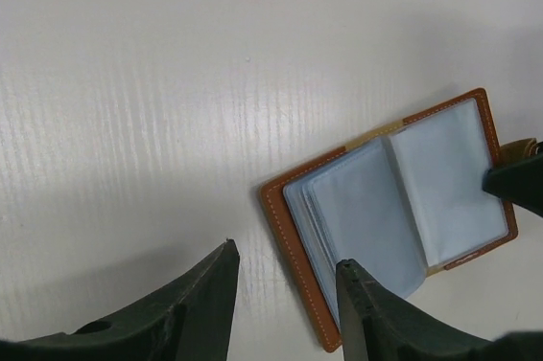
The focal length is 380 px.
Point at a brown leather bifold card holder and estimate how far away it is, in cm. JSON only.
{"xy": [392, 201], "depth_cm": 21.6}
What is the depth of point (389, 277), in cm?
21.9
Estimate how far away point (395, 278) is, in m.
0.222
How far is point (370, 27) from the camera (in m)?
0.214
